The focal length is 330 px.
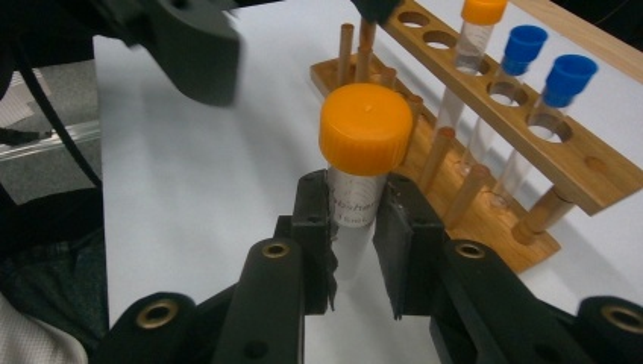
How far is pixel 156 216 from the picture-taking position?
23.3cm

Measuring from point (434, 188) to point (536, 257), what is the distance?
0.07 m

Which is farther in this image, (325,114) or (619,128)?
(619,128)

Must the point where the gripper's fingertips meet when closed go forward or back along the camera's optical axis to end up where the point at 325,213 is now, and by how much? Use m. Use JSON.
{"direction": "back", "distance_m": 0.035}

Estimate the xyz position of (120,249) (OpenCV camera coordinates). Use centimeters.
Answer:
(-13.3, 4.5, 21.7)

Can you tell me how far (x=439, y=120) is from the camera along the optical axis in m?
0.24

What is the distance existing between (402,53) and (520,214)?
217 millimetres

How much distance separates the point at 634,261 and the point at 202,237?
289 mm

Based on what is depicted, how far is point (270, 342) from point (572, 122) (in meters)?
0.20

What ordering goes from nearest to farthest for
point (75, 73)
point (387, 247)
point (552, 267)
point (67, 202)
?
point (387, 247), point (552, 267), point (67, 202), point (75, 73)

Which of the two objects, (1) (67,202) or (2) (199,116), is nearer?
(2) (199,116)

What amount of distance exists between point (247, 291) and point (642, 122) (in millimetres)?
394

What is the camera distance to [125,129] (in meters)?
0.28

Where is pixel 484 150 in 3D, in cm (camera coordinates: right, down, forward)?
(10.9, -2.0, 22.0)

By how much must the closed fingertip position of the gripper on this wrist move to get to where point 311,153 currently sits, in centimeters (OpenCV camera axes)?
(-1.6, -2.9, 15.8)

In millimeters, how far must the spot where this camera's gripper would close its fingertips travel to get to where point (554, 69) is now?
113

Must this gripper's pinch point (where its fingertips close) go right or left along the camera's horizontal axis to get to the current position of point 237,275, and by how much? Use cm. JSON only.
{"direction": "left", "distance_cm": 6.2}

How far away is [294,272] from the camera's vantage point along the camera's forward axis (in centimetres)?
6.3

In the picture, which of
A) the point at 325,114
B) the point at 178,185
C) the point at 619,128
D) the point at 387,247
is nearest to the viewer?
the point at 325,114

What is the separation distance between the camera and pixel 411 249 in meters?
0.07

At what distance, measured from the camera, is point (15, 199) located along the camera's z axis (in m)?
1.02

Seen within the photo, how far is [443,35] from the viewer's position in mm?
225

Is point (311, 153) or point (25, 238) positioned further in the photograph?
point (25, 238)

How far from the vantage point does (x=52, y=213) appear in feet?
1.06

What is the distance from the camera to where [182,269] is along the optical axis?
210mm

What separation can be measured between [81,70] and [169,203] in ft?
5.12

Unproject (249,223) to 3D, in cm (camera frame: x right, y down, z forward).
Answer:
(-5.0, 3.0, 23.1)
